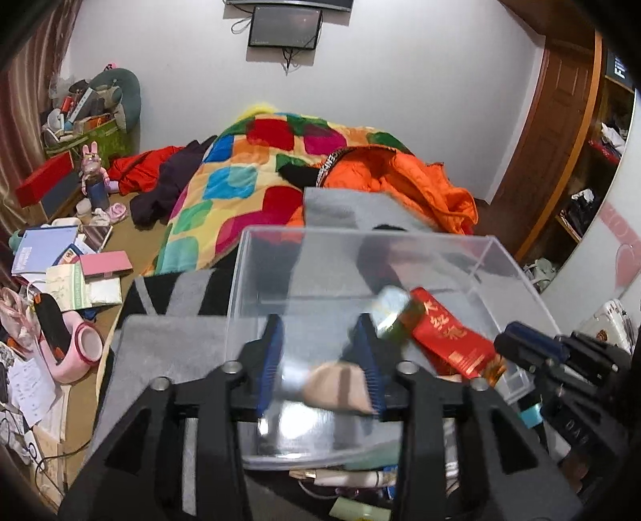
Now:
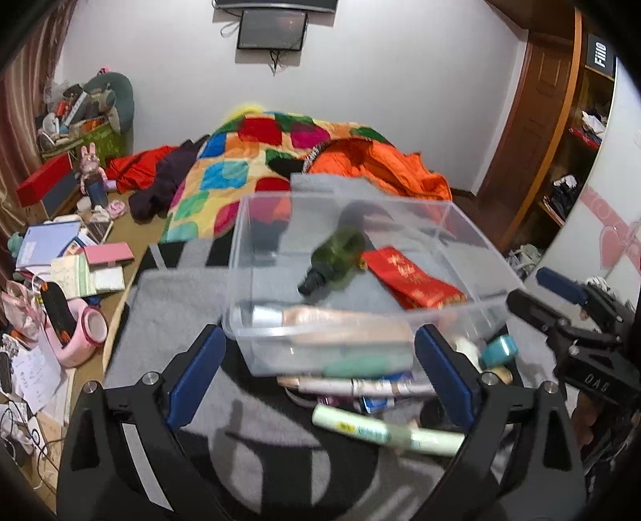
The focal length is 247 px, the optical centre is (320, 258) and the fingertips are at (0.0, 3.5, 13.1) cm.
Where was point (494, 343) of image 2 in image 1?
[528, 410]
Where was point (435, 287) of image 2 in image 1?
[474, 346]
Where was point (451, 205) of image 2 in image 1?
[493, 240]
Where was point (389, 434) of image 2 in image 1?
out of view
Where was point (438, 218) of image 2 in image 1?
[477, 254]
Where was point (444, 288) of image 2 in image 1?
[484, 347]
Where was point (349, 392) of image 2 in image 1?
[373, 485]
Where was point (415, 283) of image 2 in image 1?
[450, 339]
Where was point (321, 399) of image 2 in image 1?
[341, 491]
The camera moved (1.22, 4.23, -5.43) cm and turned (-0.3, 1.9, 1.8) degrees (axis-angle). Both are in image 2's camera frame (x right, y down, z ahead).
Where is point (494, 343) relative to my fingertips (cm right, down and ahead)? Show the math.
Same point in image 1: (528, 410)
Lens distortion: too large to triangulate
Depth ~ 18.3 cm
Right of the camera ~ 16.7 cm
Down from the camera ~ 8.1 cm
Offset = (right, down, depth) - fingertips = (16.7, 8.1, 18.3) - (0.0, 3.5, 13.1) = (16.7, 4.6, 5.2) cm
Between the fingers? no
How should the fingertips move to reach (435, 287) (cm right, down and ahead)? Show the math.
Same point in image 1: (474, 346)
Lens distortion: too large to triangulate
Depth ~ 24.0 cm
Right of the camera ~ 12.1 cm
Down from the camera ~ 3.1 cm
Offset = (right, down, depth) - fingertips = (12.1, 3.1, 24.0) - (0.0, 3.5, 13.1) = (12.1, -0.4, 10.9) cm
Between the fingers? no
